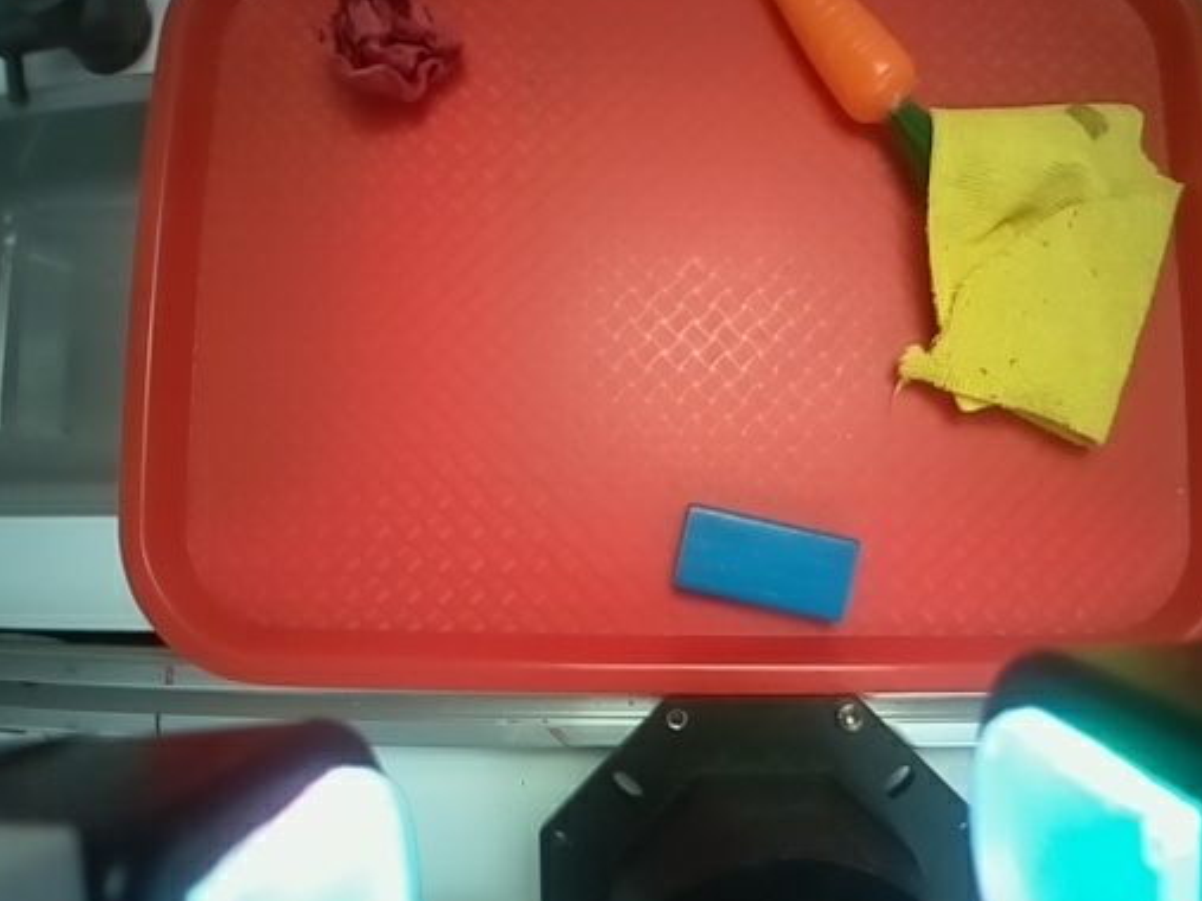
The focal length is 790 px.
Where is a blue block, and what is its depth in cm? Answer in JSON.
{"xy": [766, 563], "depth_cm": 27.8}
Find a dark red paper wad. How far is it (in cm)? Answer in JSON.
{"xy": [389, 24], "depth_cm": 26.5}
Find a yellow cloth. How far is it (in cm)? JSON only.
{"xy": [1049, 269], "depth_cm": 28.0}
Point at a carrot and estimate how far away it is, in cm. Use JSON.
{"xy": [828, 20], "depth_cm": 28.0}
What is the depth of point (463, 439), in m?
0.285
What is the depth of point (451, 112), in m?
0.293
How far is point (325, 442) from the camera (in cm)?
28.4
